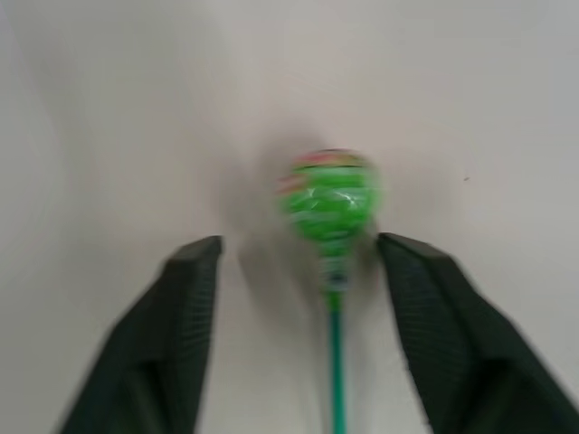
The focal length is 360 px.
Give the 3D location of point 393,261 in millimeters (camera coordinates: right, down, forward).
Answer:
(28, 12, 87)

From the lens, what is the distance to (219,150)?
0.111 meters

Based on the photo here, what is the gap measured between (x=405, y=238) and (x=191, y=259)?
53 millimetres

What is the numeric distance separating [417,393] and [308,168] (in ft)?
0.192

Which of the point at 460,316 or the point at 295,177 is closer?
the point at 460,316

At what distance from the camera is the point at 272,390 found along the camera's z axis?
9.9 cm

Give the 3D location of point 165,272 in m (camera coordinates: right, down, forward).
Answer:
(-0.024, 0.012, 0.074)

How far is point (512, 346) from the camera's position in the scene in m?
0.063

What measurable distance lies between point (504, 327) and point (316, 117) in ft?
0.246

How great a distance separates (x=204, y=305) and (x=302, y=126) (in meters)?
0.062

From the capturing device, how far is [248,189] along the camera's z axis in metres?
0.108

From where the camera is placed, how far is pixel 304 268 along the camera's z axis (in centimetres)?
10.6

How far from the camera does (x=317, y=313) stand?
103 millimetres

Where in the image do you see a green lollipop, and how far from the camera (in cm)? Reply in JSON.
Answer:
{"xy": [330, 200], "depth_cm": 9.0}

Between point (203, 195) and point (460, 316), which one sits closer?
point (460, 316)

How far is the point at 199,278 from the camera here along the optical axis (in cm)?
7.6

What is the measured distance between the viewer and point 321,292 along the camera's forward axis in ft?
0.343

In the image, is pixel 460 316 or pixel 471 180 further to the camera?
pixel 471 180
